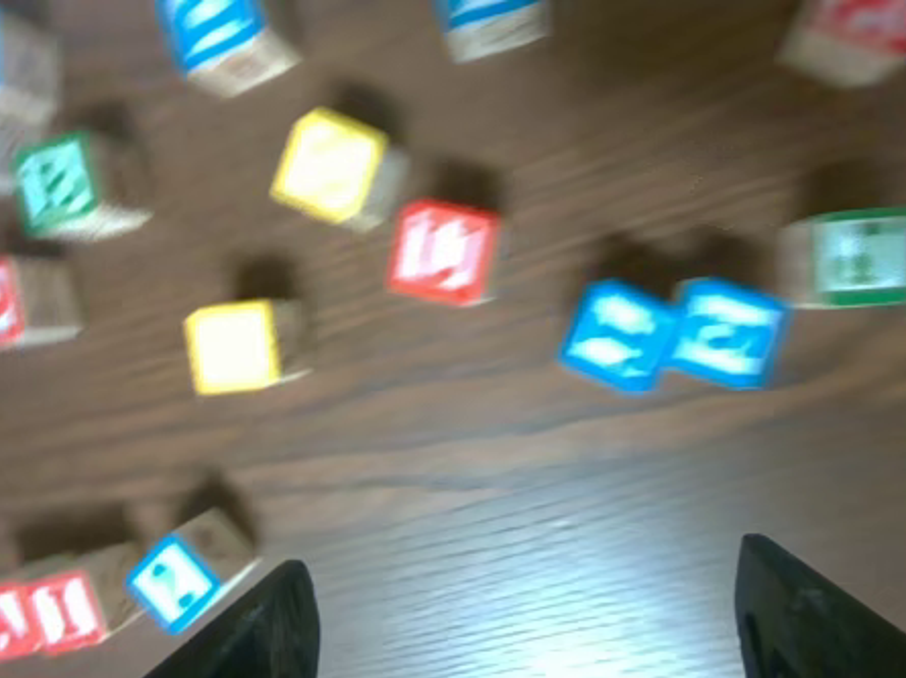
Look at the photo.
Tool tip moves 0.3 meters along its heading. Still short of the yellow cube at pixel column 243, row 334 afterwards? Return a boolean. false
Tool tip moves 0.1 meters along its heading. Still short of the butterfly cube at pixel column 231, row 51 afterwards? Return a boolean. true
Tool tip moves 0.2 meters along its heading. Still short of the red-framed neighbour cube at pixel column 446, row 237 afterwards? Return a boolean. false
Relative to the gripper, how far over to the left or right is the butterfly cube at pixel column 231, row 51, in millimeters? left by 98 millimeters
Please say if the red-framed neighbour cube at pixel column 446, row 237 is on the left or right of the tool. left
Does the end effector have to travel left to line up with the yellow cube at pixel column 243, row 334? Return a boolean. true
